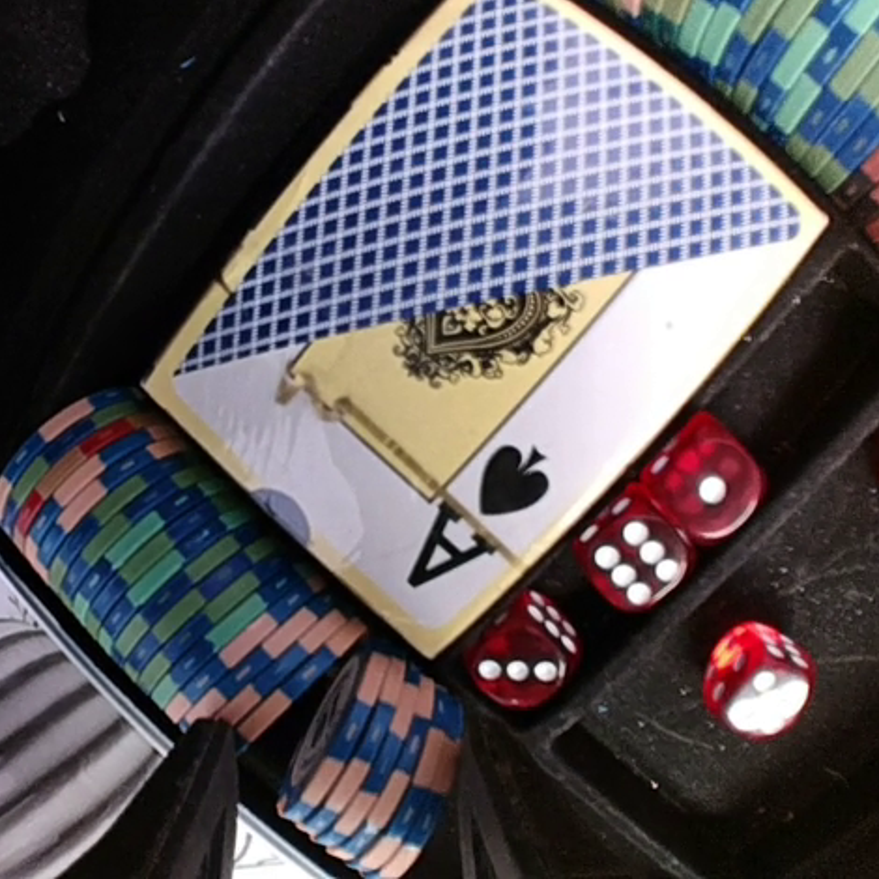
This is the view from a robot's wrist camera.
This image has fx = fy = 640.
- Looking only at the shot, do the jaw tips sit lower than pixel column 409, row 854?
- No.
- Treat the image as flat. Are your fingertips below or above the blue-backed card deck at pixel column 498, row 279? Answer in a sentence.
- The fingertips appear below the blue-backed card deck at pixel column 498, row 279 in the image.
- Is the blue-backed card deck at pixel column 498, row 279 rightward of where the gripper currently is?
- yes
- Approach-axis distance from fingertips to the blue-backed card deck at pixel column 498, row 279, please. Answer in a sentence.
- That'd be 0.024 m.
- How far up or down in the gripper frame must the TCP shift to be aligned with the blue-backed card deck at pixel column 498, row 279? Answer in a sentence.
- It's 0.068 m up in the gripper's frame.
